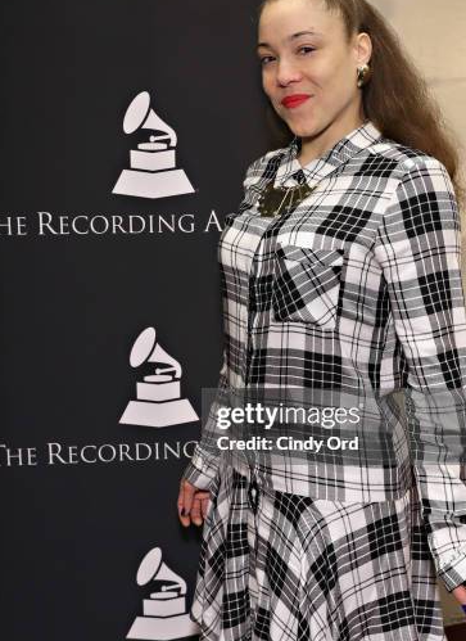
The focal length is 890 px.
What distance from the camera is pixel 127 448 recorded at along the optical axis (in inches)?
88.7

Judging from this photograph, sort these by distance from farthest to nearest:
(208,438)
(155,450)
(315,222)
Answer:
(155,450), (208,438), (315,222)

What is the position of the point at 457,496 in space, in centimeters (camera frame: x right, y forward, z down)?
(36, 143, 28)

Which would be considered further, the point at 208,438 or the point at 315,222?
the point at 208,438

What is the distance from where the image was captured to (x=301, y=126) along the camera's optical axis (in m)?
1.57

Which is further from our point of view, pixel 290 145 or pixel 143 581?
pixel 143 581

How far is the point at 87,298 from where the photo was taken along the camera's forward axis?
2.19 metres

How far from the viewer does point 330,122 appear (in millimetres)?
1574

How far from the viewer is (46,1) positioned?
2055 millimetres

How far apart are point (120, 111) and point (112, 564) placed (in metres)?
1.14

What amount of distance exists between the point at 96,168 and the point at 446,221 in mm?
1002

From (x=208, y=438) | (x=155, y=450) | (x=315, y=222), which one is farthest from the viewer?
(x=155, y=450)

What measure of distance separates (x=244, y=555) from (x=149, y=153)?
0.98 meters

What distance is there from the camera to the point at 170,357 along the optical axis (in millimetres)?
2229

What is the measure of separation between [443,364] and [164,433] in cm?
99

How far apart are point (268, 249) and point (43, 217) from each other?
80 cm

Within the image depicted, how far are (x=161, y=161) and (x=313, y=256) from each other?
2.59 feet

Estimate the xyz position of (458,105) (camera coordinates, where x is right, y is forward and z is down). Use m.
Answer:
(0.56, 2.19, -0.53)

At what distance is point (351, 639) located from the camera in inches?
60.1

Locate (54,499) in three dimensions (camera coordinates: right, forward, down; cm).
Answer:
(-45, 226, 45)

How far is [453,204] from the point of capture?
143 cm

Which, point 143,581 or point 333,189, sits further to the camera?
point 143,581

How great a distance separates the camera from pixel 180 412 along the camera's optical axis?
2252 mm
